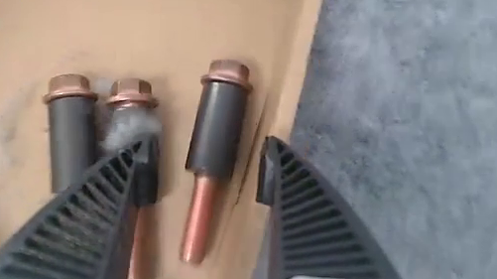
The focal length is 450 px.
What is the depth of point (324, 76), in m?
0.189
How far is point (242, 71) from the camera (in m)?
0.178
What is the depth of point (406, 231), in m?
0.166
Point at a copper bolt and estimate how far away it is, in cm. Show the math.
Location: (205, 186)
Opposite edges: (190, 263), (208, 177)
Span in the image = √((208 − 190)² + (263 − 177)²) = 88 px
Physical span ≈ 3.1 cm
Depth = focal length × physical span ÷ span in the image = 450 × 3.1 ÷ 88 = 15.9 cm
